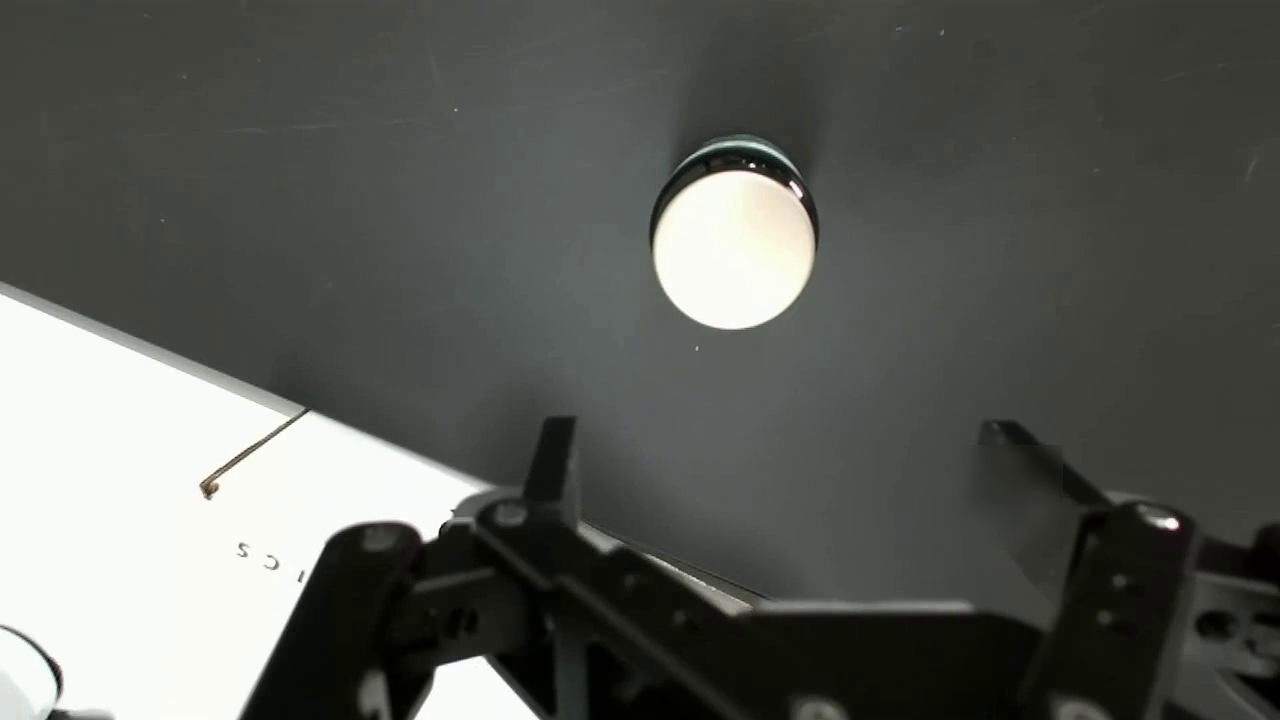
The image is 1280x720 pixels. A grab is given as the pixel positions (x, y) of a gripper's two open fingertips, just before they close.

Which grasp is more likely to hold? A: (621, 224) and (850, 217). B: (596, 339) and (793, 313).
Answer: A

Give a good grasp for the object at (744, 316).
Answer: [[632, 228], [838, 238]]

